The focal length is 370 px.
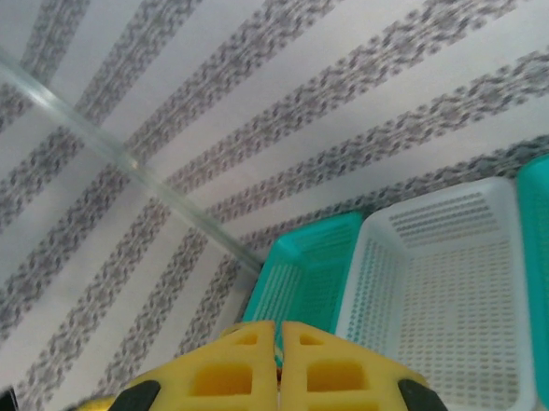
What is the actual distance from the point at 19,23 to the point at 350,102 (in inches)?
26.58

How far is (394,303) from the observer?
2.130 ft

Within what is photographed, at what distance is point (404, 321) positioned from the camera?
621 millimetres

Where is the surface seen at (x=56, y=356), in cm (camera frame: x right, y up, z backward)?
(-44.3, -30.7, -73.9)

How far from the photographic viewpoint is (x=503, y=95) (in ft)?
1.71

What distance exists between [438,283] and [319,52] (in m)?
0.43

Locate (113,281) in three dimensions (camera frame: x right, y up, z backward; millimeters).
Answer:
(-374, -178, -849)

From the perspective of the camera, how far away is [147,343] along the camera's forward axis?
0.87 metres

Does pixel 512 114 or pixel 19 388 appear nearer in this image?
pixel 512 114

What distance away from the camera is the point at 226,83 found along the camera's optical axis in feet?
2.20

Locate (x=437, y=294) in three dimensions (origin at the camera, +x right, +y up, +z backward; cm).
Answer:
(27.1, -14.7, -61.0)

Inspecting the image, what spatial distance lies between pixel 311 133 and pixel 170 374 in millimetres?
656

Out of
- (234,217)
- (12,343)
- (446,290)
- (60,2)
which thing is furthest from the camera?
(234,217)

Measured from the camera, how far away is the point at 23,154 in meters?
0.79

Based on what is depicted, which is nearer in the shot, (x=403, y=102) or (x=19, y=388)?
(x=403, y=102)

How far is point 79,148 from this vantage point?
2.850 ft

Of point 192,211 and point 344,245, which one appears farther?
point 192,211

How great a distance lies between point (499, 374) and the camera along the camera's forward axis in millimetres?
473

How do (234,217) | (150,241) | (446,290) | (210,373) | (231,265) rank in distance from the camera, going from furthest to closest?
(231,265)
(234,217)
(150,241)
(446,290)
(210,373)

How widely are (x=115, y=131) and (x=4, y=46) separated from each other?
0.914 ft

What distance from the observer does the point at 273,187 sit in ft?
2.79

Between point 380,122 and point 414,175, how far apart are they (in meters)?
0.13

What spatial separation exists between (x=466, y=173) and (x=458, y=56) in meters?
0.22
